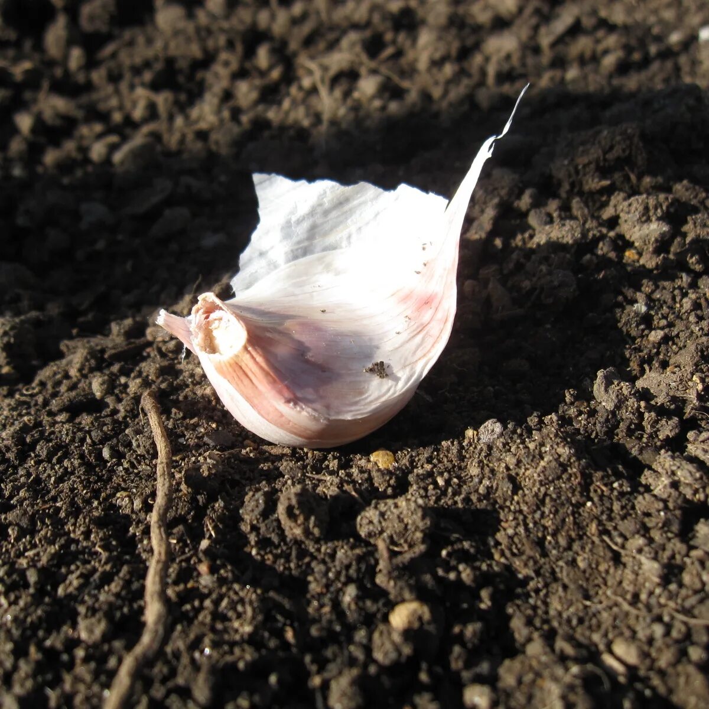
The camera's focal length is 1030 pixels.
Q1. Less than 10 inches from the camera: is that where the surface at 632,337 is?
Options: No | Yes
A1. Yes

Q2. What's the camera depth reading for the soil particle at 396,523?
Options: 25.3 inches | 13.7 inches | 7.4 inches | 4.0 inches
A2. 4.0 inches

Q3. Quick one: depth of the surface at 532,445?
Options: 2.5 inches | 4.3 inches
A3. 4.3 inches

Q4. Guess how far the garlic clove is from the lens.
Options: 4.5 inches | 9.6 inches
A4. 4.5 inches

